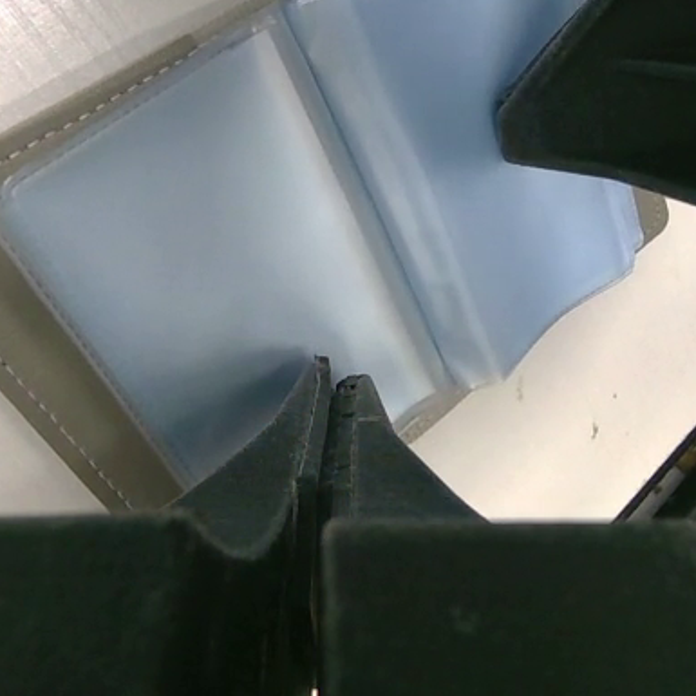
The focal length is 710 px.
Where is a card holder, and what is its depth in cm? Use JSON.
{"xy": [304, 194], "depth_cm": 14.1}
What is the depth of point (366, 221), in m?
0.150
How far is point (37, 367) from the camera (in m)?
0.124
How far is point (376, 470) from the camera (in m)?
0.092
